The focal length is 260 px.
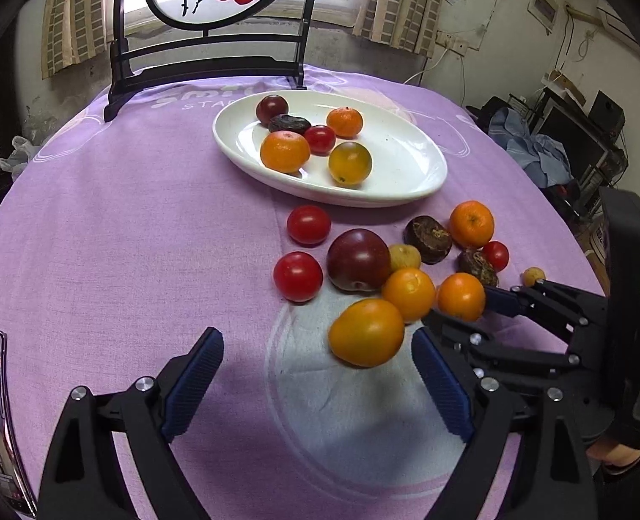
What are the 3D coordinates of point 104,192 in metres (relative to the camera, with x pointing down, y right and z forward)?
(-0.066, -0.210, 0.183)

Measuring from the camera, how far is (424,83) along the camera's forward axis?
0.95 meters

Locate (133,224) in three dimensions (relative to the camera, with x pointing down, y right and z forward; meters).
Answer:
(-0.030, -0.152, 0.171)

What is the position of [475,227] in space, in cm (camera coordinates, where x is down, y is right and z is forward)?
(-2.9, 13.7, 19.9)

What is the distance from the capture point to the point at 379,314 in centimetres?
13.0

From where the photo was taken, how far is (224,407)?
0.378 ft

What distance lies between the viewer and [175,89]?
344 mm

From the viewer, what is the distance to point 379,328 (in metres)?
0.13

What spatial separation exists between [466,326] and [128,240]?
0.799ft

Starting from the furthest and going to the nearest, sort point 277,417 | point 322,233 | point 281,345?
point 322,233, point 281,345, point 277,417

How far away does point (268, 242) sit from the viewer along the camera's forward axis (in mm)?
184

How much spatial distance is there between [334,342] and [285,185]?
11.3 cm

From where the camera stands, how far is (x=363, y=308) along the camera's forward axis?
0.13 m

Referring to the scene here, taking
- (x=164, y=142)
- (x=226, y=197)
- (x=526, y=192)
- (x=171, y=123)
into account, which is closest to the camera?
(x=226, y=197)

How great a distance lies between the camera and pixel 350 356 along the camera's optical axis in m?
0.13

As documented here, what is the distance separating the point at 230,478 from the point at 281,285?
0.11 m

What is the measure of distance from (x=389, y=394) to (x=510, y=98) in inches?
63.01

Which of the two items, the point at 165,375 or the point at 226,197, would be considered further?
the point at 226,197

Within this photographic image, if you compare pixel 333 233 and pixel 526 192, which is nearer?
pixel 333 233

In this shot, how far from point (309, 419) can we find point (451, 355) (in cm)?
8.1

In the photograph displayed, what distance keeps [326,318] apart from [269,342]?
38 mm

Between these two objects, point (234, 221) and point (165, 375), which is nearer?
point (165, 375)

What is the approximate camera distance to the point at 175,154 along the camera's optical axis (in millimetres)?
231
